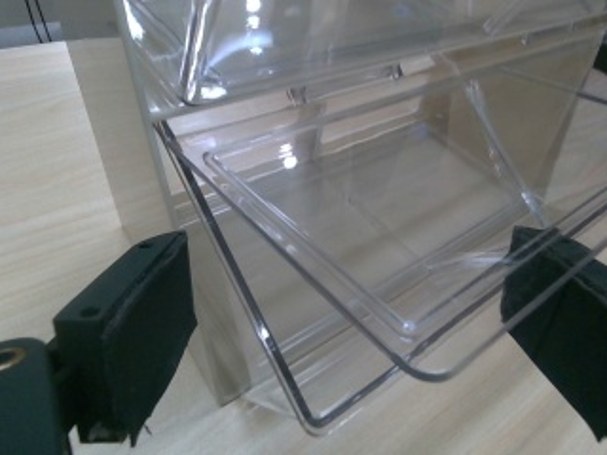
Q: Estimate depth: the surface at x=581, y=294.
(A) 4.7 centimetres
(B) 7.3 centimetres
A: (B) 7.3 centimetres
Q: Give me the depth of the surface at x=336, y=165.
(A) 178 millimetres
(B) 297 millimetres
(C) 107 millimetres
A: (B) 297 millimetres
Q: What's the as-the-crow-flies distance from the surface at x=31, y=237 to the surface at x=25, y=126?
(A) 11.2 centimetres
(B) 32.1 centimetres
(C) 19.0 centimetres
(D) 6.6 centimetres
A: (A) 11.2 centimetres
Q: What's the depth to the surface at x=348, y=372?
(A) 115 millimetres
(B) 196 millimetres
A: (B) 196 millimetres
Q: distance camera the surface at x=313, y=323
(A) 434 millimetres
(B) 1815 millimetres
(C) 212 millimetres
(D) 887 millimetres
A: (C) 212 millimetres
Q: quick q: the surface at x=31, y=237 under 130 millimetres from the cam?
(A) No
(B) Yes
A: (A) No
